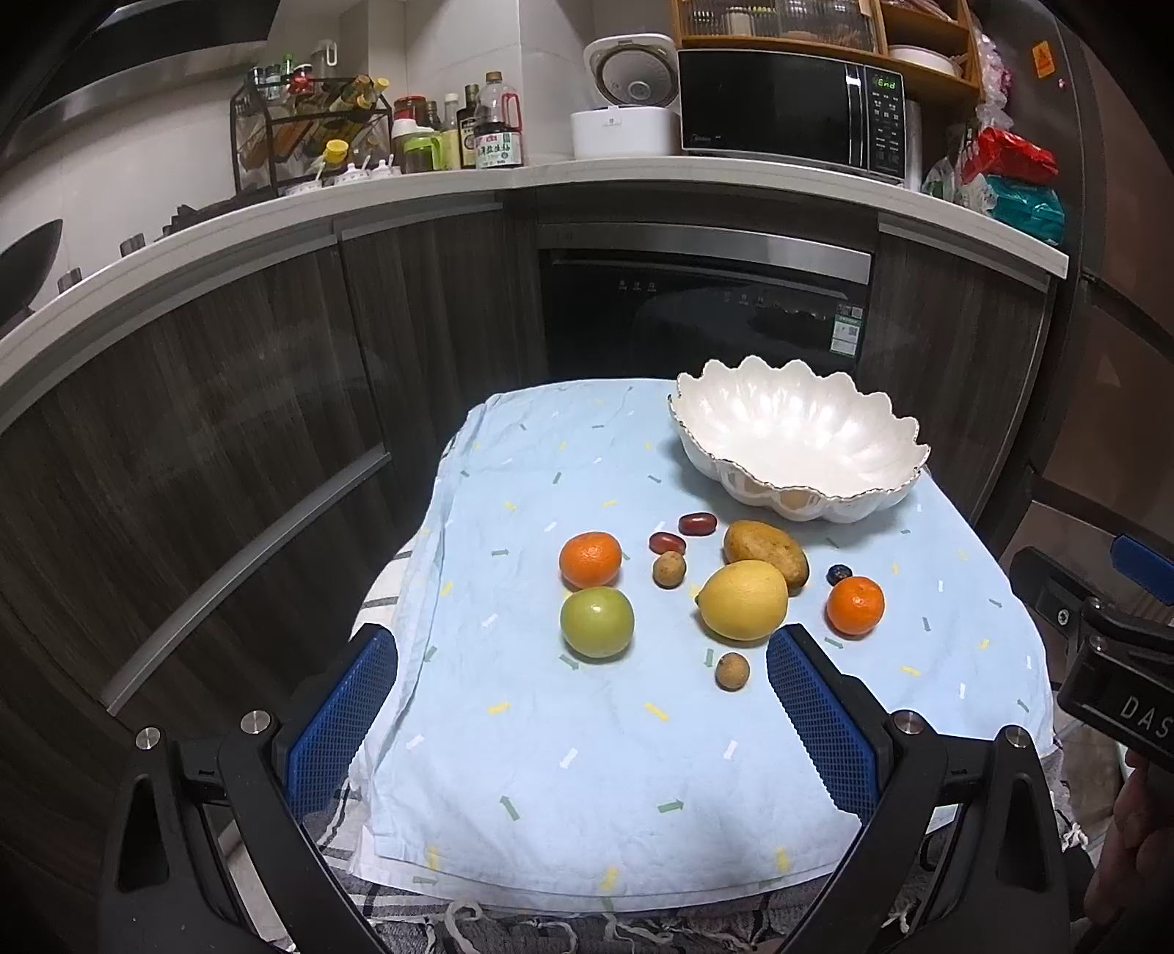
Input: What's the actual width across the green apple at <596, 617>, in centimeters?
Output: That'd be about 4.6 centimeters.
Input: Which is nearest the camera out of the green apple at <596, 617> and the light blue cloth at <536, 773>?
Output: That's the light blue cloth.
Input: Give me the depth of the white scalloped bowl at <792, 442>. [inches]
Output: Around 19.1 inches.
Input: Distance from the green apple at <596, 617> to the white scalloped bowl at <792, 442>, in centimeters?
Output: Around 34.9 centimeters, point to point.
